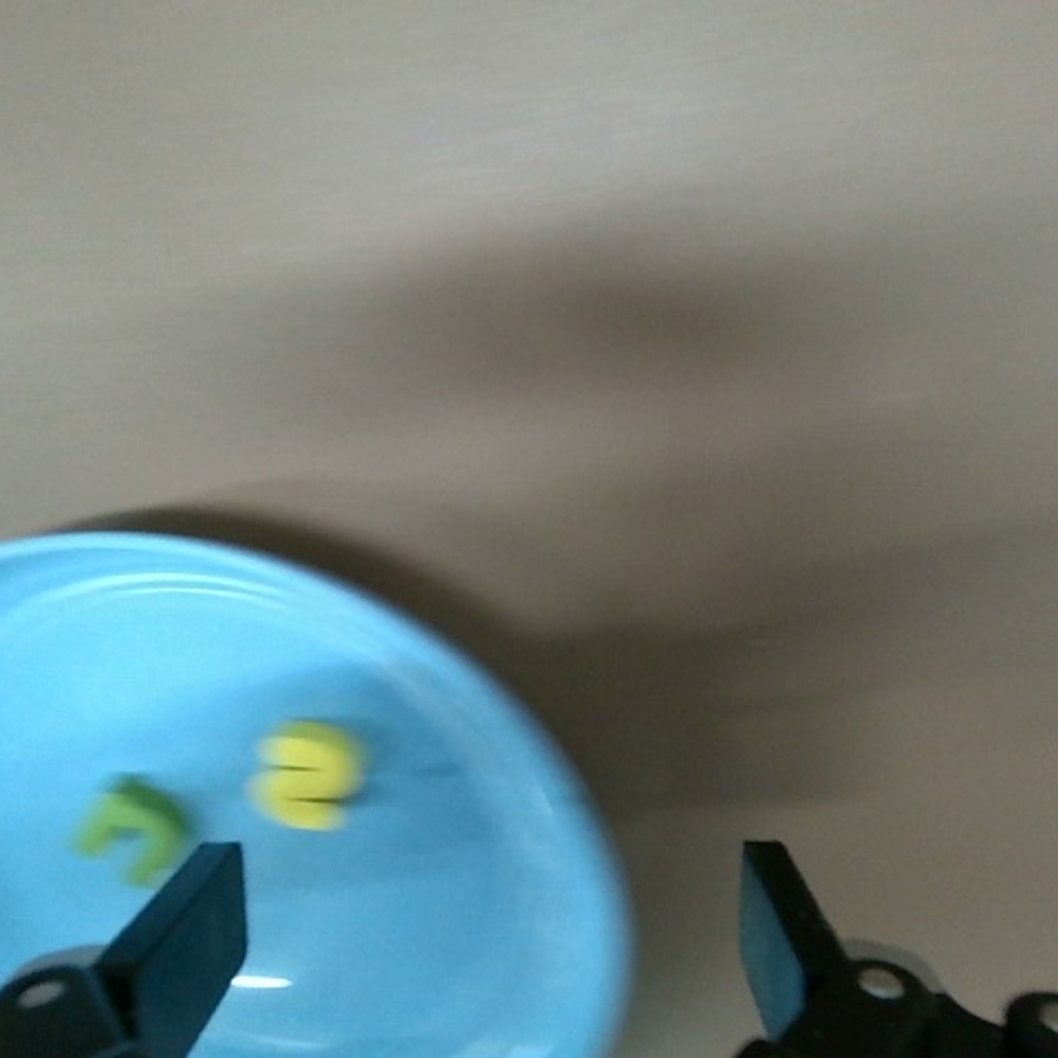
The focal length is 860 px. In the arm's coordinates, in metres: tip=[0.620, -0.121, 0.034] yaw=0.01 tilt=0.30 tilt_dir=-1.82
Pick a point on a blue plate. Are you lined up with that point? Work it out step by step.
Blue plate: pixel (20, 673)
Where the gripper would land: (510, 780)
Gap right in the image ≈ -0.113 m
Gap up in the image ≈ 0.020 m
Image right, in the arm's axes = (cos(yaw), sin(yaw)) = (cos(0.01), sin(0.01)) = (1.000, 0.010)
Image up, in the arm's axes = (-sin(yaw), cos(yaw)) = (-0.010, 1.000)
Move = gap right × image right + gap up × image up = -0.113 × (1.000, 0.010) + 0.020 × (-0.010, 1.000) = (-0.113, 0.019) m
Goal = tip + move = (0.620, -0.121) + (-0.113, 0.019) = (0.507, -0.102) m
Length of the move = √((-0.113)² + 0.019²) = 0.115 m
Lined up (within 0.02 m)? 0.115 ≥ 0.02, so no
